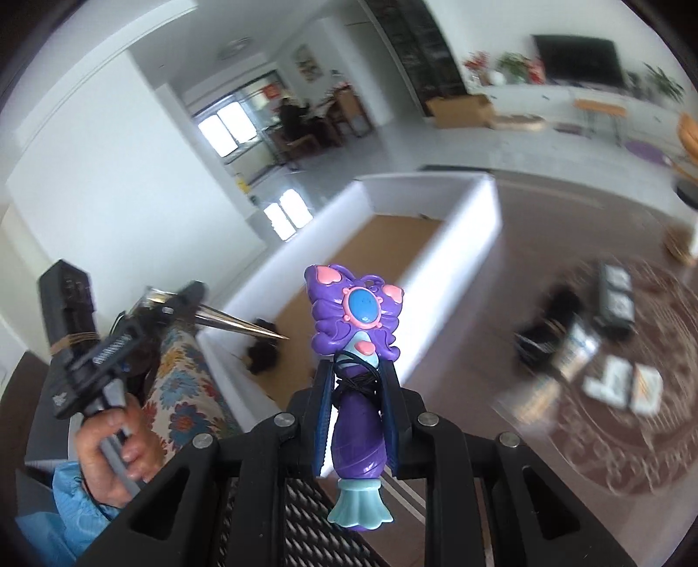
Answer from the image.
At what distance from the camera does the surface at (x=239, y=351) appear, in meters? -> The distance between the lens and the surface at (x=239, y=351) is 0.450 meters.
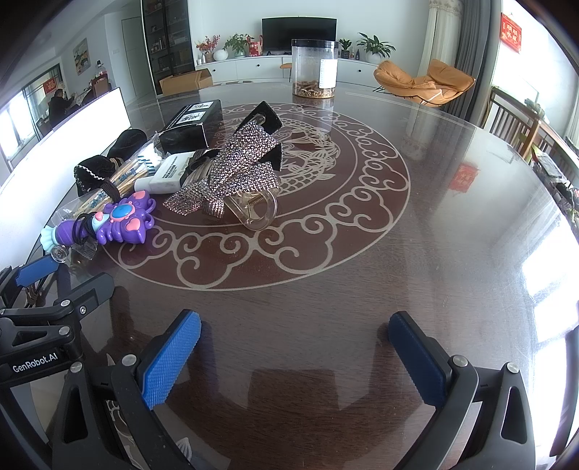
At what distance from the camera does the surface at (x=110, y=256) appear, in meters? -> The distance between the lens and the surface at (x=110, y=256) is 0.141 meters.
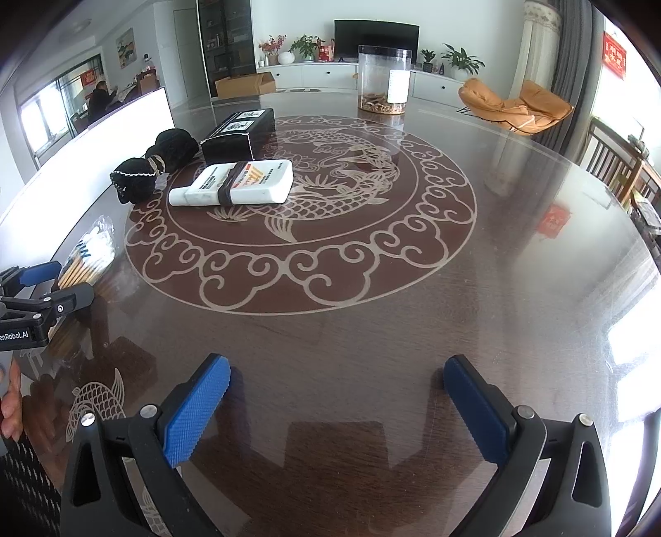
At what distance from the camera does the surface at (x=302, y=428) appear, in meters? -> The distance between the lens and the surface at (x=302, y=428) is 0.101 meters.
